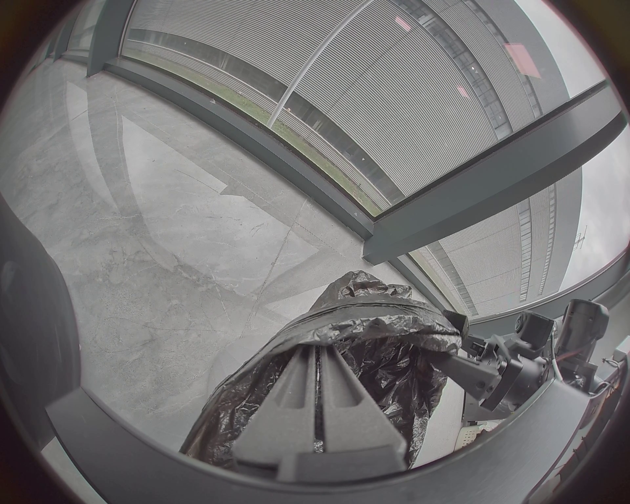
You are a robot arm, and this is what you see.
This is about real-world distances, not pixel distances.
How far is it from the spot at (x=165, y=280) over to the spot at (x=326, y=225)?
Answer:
They're about 16.3 inches apart.
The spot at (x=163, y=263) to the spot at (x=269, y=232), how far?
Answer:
Straight line: 8.7 inches.
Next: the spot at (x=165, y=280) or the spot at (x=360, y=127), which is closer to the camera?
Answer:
The spot at (x=165, y=280) is closer to the camera.
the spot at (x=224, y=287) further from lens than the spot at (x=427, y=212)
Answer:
Nope.
